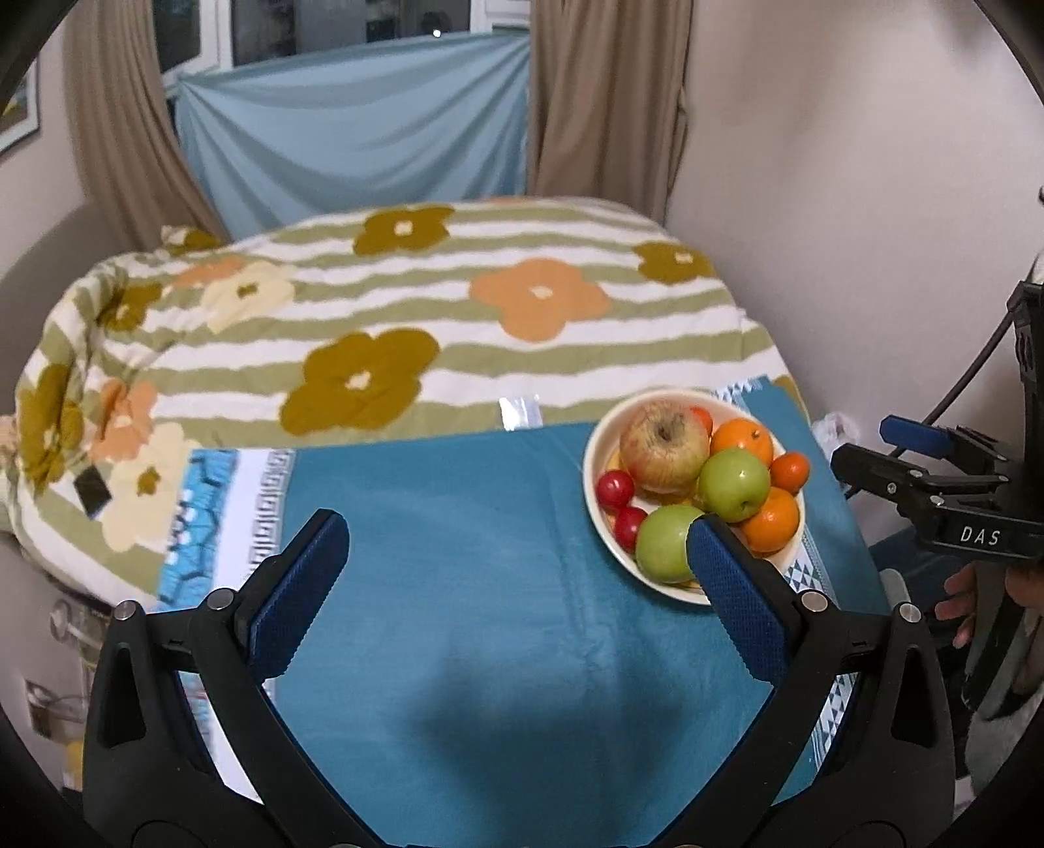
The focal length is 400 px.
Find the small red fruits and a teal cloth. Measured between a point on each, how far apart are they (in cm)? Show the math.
Small red fruits: pixel (614, 487), depth ~ 28.4 cm
Teal cloth: pixel (469, 586), depth ~ 26.3 cm
Gap in the image plane ~ 12.6 cm
Depth gap = 28.4 - 26.3 = 2.1 cm
Total distance = sqrt(gap in the image plane**2 + depth gap**2) = sqrt(12.6**2 + 2.1**2) = 12.8 cm
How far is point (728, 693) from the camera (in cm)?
20.2
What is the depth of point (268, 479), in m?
0.307
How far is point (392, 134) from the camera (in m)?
1.128
